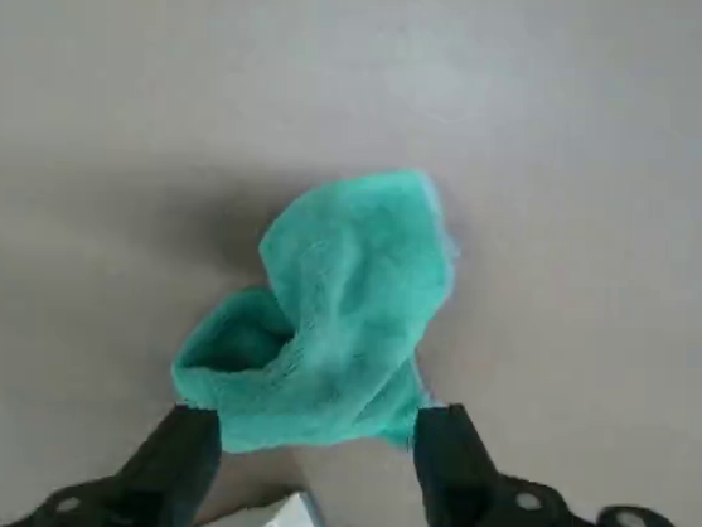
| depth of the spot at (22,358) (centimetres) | 23.5 |
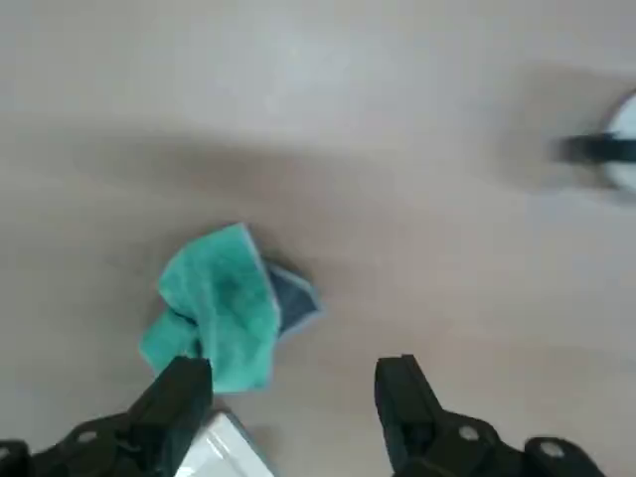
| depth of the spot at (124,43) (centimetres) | 24.7 |
